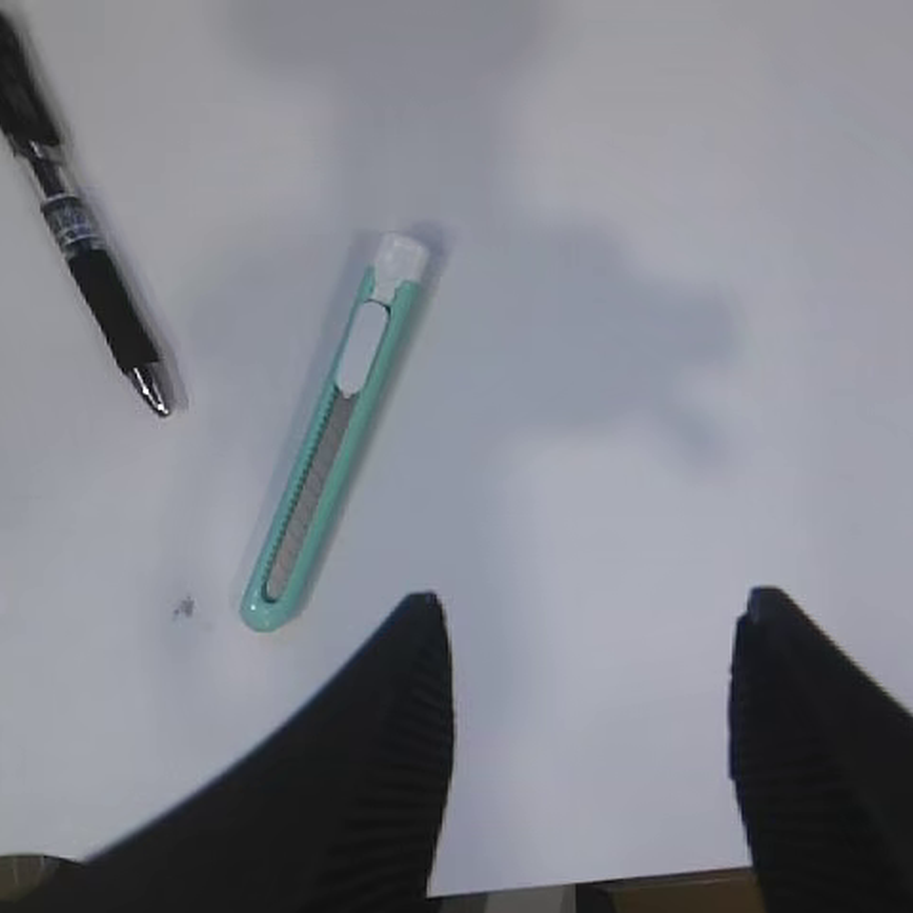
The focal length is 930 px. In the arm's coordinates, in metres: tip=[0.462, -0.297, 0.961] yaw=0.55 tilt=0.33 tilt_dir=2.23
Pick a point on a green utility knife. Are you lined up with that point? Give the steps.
Green utility knife: at (311, 504)
Spot straight below the gripper: (596, 445)
Gap right in the picture ≈ -0.088 m
Gap up in the picture ≈ -0.018 m
Picture right, in the arm's axes = (cos(yaw), sin(yaw)) = (cos(0.55), sin(0.55)) = (0.853, 0.523)
Picture up, in the arm's axes = (-sin(yaw), cos(yaw)) = (-0.523, 0.853)
Move = gap right · picture right + gap up · picture up = -0.088 · (0.853, 0.523) + (-0.018) · (-0.523, 0.853) = (-0.066, -0.061) m
Goal = tip + move = (0.462, -0.297) + (-0.066, -0.061) = (0.396, -0.358) m
Distance to move = √((-0.066)² + (-0.061)²) = 0.090 m
Lined up (within 0.02 m)? 0.090 ≥ 0.02, so no
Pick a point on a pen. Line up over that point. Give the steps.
Pen: at (10, 90)
Spot straight below the gripper: (596, 445)
Gap right in the picture ≈ -0.177 m
Gap up in the picture ≈ 0.109 m
Picture right, in the arm's axes = (cos(yaw), sin(yaw)) = (cos(0.55), sin(0.55)) = (0.853, 0.523)
Picture up, in the arm's axes = (-sin(yaw), cos(yaw)) = (-0.523, 0.853)
Move = gap right · picture right + gap up · picture up = -0.177 · (0.853, 0.523) + 0.109 · (-0.523, 0.853) = (-0.208, 0.000) m
Goal = tip + move = (0.462, -0.297) + (-0.208, 0.000) = (0.254, -0.297) m
Distance to move = √((-0.208)² + 0.000²) = 0.208 m
Lined up to begin with (within 0.02 m)? 0.208 ≥ 0.02, so no
